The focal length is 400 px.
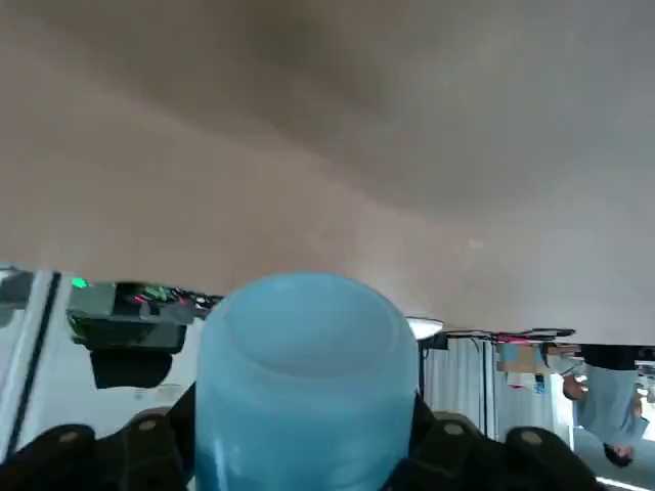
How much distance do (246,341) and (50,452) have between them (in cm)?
5.2

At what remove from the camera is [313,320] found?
4.09 inches

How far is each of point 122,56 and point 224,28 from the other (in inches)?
1.38

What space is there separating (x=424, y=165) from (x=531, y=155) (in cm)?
4.0

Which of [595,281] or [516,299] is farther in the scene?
[516,299]

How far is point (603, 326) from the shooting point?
683mm

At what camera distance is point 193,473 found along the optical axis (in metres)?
0.117

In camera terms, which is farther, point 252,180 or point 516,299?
point 516,299

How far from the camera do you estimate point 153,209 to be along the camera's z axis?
9.59 inches

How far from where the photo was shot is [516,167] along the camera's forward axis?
0.518 ft

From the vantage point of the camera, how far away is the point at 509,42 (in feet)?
0.318

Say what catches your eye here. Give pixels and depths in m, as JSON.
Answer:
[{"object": "blue IKEA cup", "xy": [308, 377], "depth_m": 0.087}]

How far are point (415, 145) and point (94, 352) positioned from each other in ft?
7.586

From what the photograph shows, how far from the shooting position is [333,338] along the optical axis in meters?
0.099

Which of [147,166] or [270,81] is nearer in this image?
[270,81]

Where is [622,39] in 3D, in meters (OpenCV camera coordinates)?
(0.070, -0.050, 0.094)

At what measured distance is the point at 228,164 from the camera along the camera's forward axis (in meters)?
0.175

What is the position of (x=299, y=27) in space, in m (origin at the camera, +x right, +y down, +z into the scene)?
(-0.007, -0.056, 0.098)
